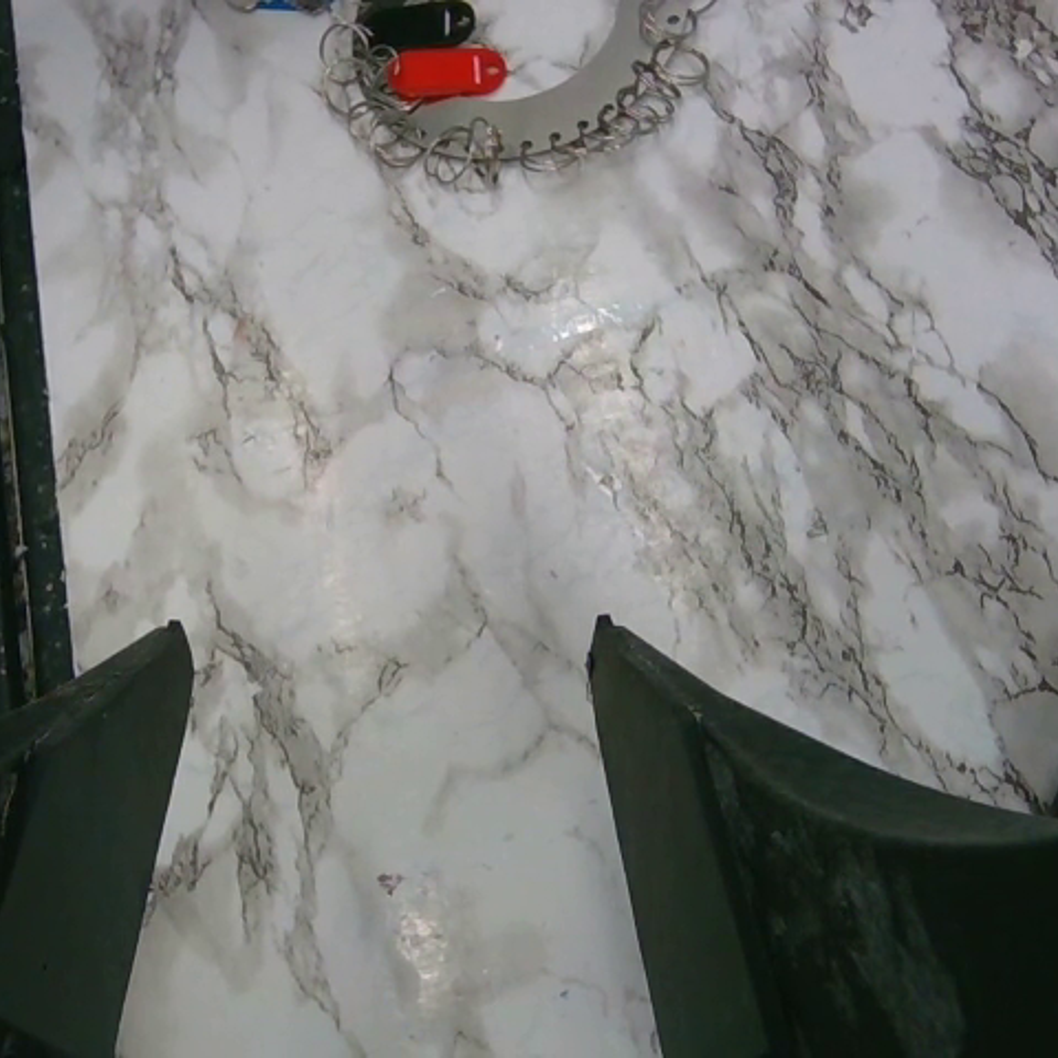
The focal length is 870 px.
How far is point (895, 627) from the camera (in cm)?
27.0
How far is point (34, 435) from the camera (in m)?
0.367
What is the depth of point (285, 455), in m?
0.334
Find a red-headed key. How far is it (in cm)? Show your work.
Pixel: (441, 71)
Edge pixels: (388, 78), (505, 68)
Size in the image = √((505 - 388)² + (78 - 68)²) = 117 px
Physical size ≈ 4.8 cm
Distance = focal length · physical size / size in the image = 870 · 4.8 / 117 = 35.7 cm
